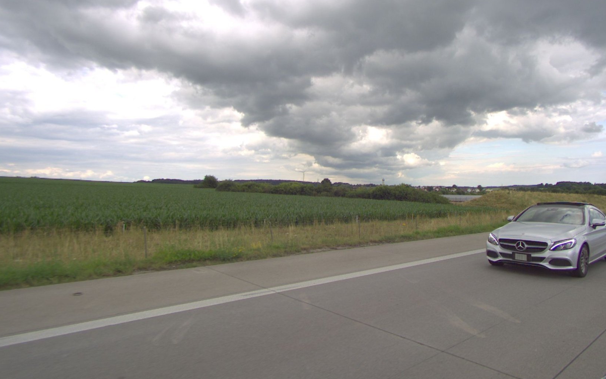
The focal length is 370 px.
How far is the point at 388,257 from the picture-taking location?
362 inches

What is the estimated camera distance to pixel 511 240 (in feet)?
25.0

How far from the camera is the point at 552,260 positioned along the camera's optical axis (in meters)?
6.94

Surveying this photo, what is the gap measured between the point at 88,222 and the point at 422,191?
6671 centimetres

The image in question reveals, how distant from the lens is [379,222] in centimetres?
3180

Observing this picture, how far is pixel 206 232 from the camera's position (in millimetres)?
22443

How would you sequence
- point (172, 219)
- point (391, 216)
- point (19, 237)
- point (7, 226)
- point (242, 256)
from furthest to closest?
point (391, 216) → point (172, 219) → point (7, 226) → point (19, 237) → point (242, 256)

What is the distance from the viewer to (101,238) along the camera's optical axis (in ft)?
61.6

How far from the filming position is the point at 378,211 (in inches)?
1433

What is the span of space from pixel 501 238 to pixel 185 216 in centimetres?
1968

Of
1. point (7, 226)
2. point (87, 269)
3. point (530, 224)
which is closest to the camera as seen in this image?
point (87, 269)

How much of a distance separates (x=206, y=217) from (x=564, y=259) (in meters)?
21.0

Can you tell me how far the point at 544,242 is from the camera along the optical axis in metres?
7.23

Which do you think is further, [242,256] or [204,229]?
[204,229]

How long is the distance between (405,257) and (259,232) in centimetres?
1599

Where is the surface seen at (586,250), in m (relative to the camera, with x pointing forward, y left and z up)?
(6.77, -5.43, -1.12)

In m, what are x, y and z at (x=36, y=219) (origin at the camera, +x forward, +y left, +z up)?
(19.42, 13.68, -1.47)

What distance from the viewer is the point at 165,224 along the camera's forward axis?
22870mm

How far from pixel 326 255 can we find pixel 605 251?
249 inches

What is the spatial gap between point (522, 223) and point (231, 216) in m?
20.2

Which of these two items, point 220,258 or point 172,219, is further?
point 172,219

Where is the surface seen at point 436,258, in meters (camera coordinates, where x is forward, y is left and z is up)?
(8.89, -3.31, -1.63)

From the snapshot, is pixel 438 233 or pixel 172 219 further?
pixel 172 219
